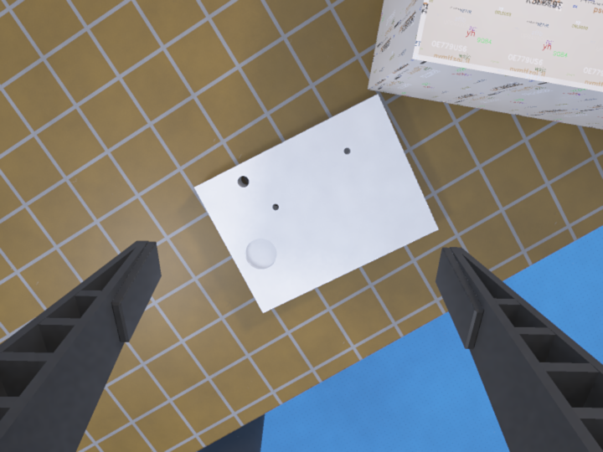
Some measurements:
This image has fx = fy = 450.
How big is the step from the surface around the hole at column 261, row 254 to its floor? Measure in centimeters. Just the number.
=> 0.5
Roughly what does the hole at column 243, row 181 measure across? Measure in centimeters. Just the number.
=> 1.1
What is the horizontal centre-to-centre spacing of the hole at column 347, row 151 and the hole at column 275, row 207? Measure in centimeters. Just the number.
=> 8.2
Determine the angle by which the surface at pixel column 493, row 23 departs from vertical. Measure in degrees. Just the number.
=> 90
